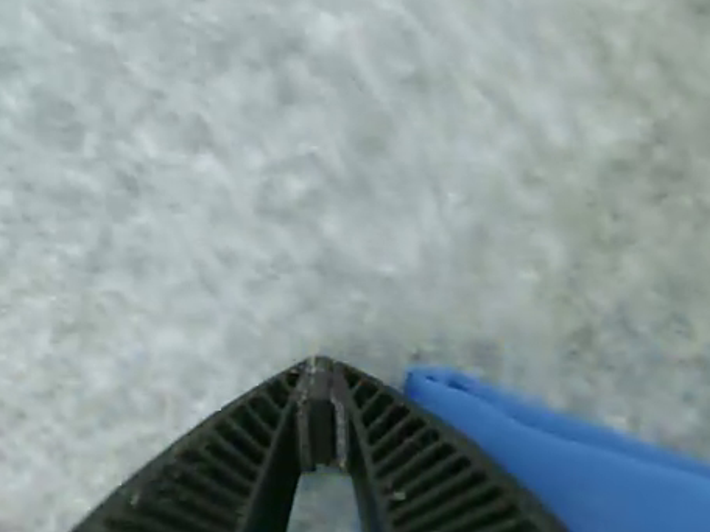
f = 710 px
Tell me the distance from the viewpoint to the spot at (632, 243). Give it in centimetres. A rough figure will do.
approx. 12cm
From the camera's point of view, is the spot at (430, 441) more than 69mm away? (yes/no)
yes
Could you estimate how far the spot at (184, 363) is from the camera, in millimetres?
approx. 119mm
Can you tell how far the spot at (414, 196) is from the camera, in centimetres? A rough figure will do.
approx. 12cm
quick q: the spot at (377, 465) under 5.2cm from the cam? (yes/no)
no
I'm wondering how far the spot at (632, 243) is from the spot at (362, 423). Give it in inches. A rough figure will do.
approx. 2in
